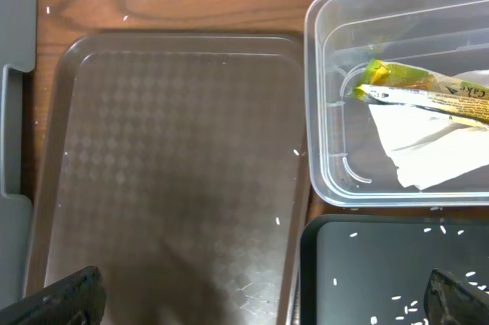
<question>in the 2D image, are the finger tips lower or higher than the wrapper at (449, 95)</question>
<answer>lower</answer>
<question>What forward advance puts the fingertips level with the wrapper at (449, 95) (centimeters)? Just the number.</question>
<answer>17.8</answer>
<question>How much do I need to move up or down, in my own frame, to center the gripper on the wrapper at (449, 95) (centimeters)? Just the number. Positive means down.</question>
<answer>-2.7</answer>
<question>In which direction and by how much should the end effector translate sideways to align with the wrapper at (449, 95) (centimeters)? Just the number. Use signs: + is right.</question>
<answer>14.2</answer>
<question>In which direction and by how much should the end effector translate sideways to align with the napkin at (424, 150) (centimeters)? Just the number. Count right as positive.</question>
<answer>12.7</answer>
